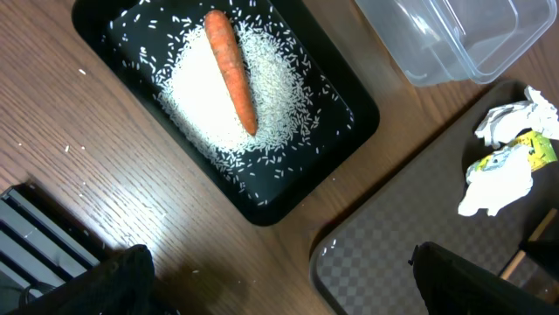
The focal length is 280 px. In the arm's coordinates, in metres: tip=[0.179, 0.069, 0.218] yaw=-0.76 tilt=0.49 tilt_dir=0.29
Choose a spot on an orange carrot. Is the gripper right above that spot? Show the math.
Orange carrot: pixel (220, 34)
Going straight down, the gripper lands at: (227, 180)
Offset right in the image ~ -0.010 m
Offset up in the image ~ 0.148 m
Image right, in the arm's axes = (cos(yaw), sin(yaw)) = (cos(-0.76), sin(-0.76)) = (0.725, -0.689)
Image up, in the arm's axes = (-sin(yaw), cos(yaw)) = (0.689, 0.725)
Move = offset right * image right + offset up * image up = -0.010 * (0.725, -0.689) + 0.148 * (0.689, 0.725) = (0.095, 0.114) m
Target = tip + move = (0.179, 0.069) + (0.095, 0.114) = (0.274, 0.183) m
Length of the move = sqrt(0.095**2 + 0.114**2) = 0.148 m
Lined up (within 0.02 m)? 0.148 >= 0.02, so no
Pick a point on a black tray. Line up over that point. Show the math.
Black tray: pixel (352, 110)
Going straight down, the gripper lands at: (227, 180)
Offset right in the image ~ 0.148 m
Offset up in the image ~ 0.083 m
Image right, in the arm's axes = (cos(yaw), sin(yaw)) = (cos(-0.76), sin(-0.76)) = (0.725, -0.689)
Image up, in the arm's axes = (-sin(yaw), cos(yaw)) = (0.689, 0.725)
Move = offset right * image right + offset up * image up = 0.148 * (0.725, -0.689) + 0.083 * (0.689, 0.725) = (0.164, -0.042) m
Target = tip + move = (0.179, 0.069) + (0.164, -0.042) = (0.343, 0.027) m
Length of the move = sqrt(0.164**2 + (-0.042)**2) = 0.169 m
Lined up already (within 0.02 m)? 0.169 >= 0.02, so no
